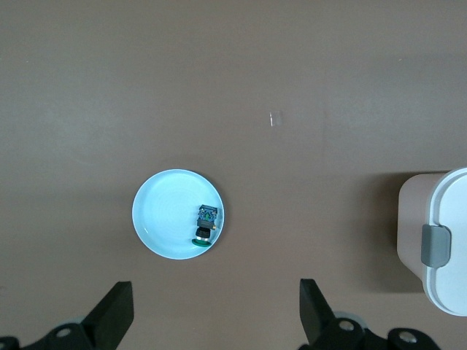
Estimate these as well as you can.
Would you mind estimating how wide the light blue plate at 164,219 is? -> 18.6 cm
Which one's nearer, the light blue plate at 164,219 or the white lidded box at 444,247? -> The white lidded box
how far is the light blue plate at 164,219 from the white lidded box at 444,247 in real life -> 49.2 cm
